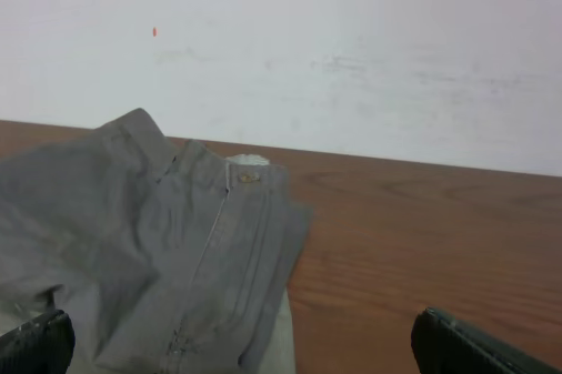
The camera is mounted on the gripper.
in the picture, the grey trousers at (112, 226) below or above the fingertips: above
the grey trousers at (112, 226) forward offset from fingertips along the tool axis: 20 centimetres
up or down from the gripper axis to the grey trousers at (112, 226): down
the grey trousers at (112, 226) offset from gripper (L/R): 12 centimetres left
